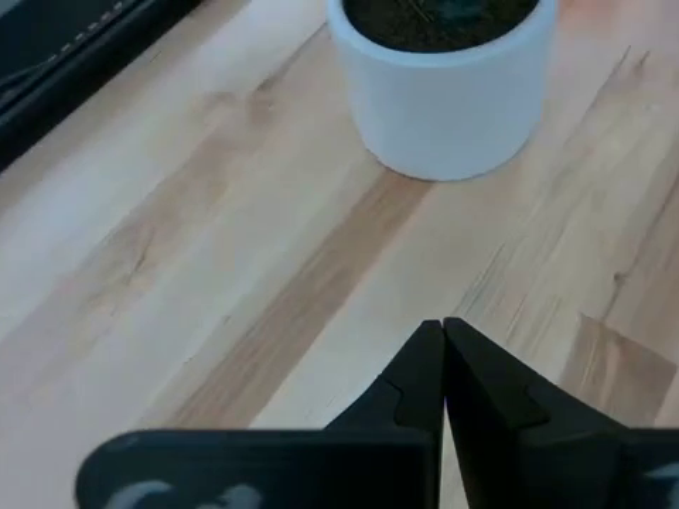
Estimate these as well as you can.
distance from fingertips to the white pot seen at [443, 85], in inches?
approximately 4.3 inches
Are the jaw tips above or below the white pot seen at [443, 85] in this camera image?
below
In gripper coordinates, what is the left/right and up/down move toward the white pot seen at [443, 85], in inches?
0.3 inches to the right; 2.3 inches up
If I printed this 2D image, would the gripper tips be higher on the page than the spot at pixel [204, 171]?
no
